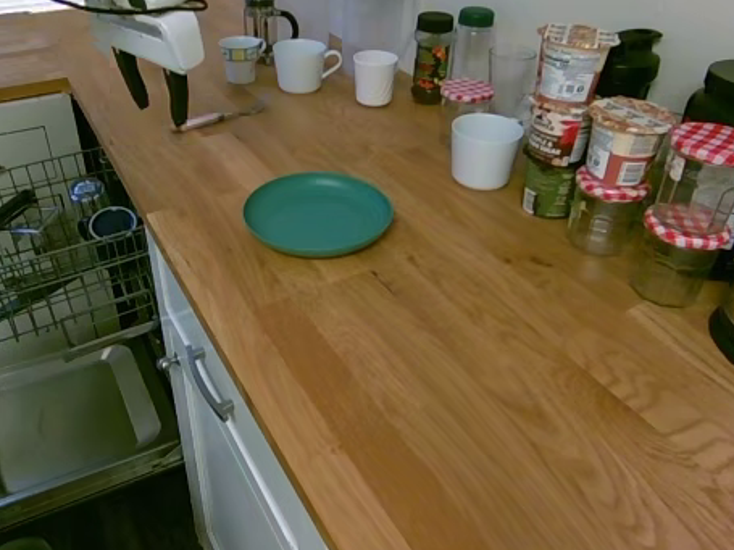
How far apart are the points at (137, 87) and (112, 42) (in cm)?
7.2
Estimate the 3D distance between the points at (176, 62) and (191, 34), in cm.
3.7
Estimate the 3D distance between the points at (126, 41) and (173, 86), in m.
0.085
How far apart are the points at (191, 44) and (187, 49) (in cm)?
0.7
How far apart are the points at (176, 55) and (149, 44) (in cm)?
5.7
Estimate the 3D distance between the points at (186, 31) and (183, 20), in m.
0.013
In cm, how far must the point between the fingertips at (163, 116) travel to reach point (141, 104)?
4.2
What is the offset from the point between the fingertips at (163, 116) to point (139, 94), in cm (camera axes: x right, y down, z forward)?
-3.5, -3.2, 0.2
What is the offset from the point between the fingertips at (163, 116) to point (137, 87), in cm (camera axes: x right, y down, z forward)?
-3.5, -4.0, -0.5
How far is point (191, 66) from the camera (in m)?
0.754
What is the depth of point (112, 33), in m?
0.815
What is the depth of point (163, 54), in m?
0.758
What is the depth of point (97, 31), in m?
0.839
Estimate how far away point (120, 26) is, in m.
0.793
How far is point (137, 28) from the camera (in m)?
0.771
